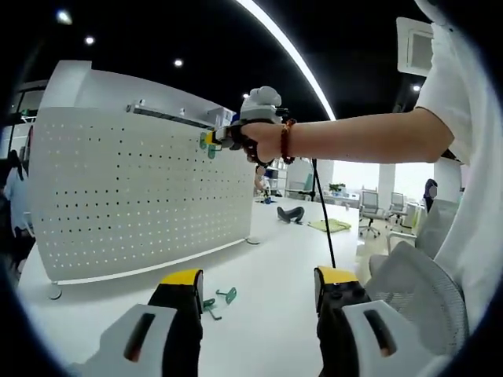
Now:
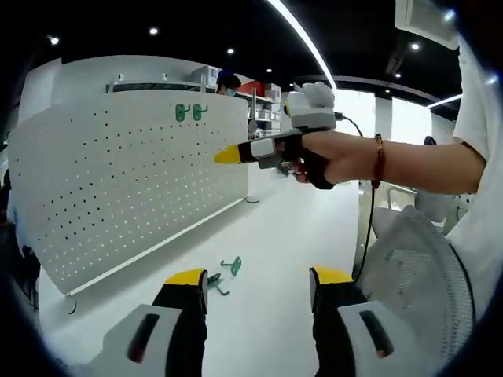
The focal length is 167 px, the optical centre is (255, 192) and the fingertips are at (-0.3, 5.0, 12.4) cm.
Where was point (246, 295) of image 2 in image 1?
[240, 324]
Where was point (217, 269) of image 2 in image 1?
[212, 296]
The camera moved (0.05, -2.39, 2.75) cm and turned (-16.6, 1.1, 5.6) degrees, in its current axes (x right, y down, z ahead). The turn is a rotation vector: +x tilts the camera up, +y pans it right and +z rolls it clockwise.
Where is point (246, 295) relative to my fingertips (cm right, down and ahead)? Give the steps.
Match in image 1: (240, 324)
Lens distortion: too large to triangulate
Depth ≈ 25.3 cm
Right of the camera ≈ -1.6 cm
Down from the camera ≈ 18.3 cm
Offset = (right, down, depth) - fingertips = (-1.6, 18.3, 25.3) - (-0.3, 5.0, 12.4) = (-1.3, 13.3, 12.9) cm
Is that point where the fingertips would close? no
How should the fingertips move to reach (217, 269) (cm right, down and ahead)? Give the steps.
Match in image 1: (212, 296)
Lens distortion: too large to triangulate
Depth ≈ 31.1 cm
Right of the camera ≈ -7.8 cm
Down from the camera ≈ 15.9 cm
Offset = (right, down, depth) - fingertips = (-7.8, 15.9, 31.1) - (-0.3, 5.0, 12.4) = (-7.5, 10.9, 18.7) cm
Is that point where the fingertips would close? no
